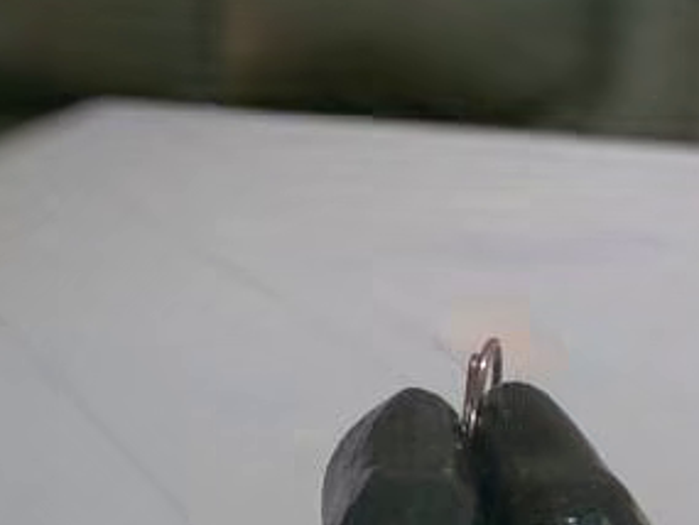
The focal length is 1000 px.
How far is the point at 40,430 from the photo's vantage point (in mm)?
318

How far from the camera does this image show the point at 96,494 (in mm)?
281

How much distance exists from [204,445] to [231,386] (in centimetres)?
4.2

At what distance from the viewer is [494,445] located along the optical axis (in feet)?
0.270

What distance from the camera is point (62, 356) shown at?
1.218ft

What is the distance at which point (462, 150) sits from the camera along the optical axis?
34.68 inches

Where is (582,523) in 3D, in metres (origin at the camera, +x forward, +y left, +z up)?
(0.068, -0.016, -0.018)

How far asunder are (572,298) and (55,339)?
0.694ft

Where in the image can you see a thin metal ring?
(481, 379)

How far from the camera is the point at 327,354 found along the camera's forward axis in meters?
0.372

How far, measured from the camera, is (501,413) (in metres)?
0.089

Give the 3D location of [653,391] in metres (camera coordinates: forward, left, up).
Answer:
(0.337, -0.104, -0.044)

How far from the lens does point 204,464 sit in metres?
0.295
